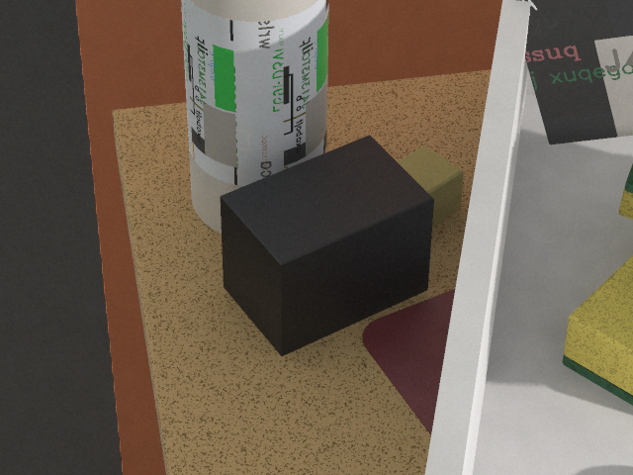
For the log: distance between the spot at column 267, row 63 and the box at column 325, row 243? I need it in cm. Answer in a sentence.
A string stretched from the spot at column 267, row 63 to the box at column 325, row 243 would measure 9.7 cm.
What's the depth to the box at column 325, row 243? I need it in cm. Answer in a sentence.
The distance between the lens and the box at column 325, row 243 is 92.4 cm.
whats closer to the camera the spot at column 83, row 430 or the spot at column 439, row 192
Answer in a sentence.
Comparing how far the spot at column 83, row 430 and the spot at column 439, row 192 are from the camera, the nearer is the spot at column 439, row 192.
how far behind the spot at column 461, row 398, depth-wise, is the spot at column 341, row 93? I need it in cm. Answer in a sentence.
Along the optical axis, the spot at column 341, row 93 lies beyond the spot at column 461, row 398 by 40.2 cm.
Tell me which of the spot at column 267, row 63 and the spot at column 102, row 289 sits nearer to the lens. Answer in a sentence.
Looking at the spot at column 267, row 63 and the spot at column 102, row 289, the camera sits closer to the spot at column 267, row 63.
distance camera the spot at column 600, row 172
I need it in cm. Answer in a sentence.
Measured from the camera, the spot at column 600, row 172 is 106.2 cm away.
